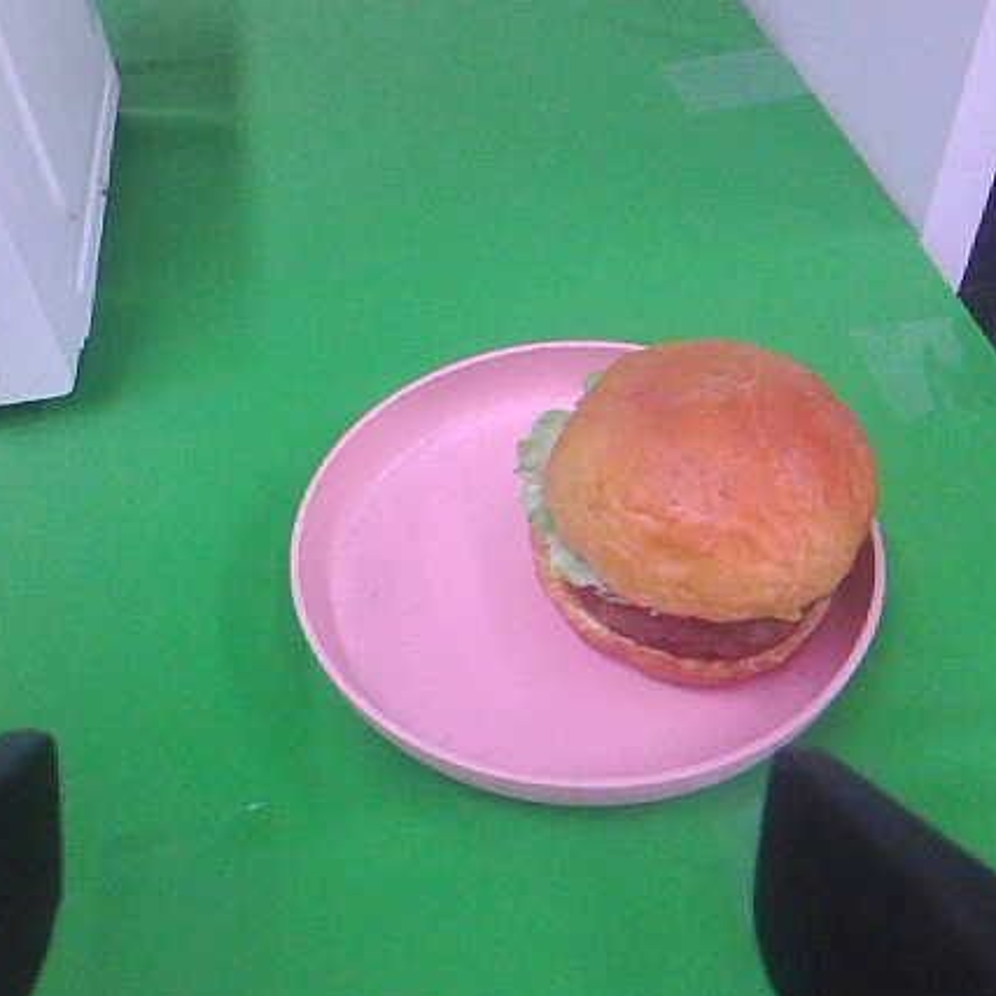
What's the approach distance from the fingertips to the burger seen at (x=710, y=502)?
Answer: roughly 199 millimetres
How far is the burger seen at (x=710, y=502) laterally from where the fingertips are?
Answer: 77 millimetres right
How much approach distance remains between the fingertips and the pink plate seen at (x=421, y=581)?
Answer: roughly 297 millimetres
